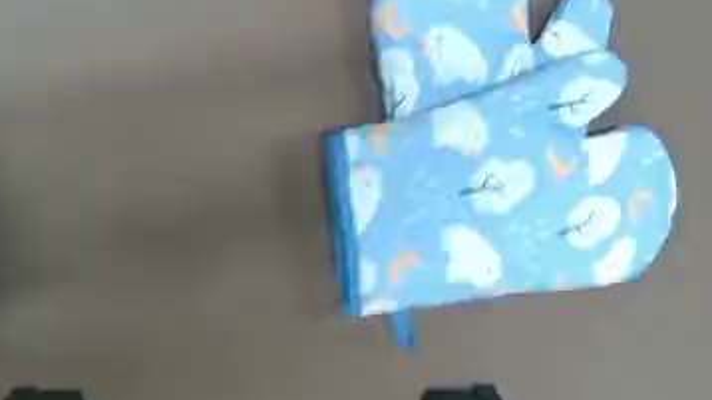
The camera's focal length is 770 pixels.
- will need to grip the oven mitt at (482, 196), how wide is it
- 0.143 m
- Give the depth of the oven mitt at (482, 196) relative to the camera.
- 0.512 m
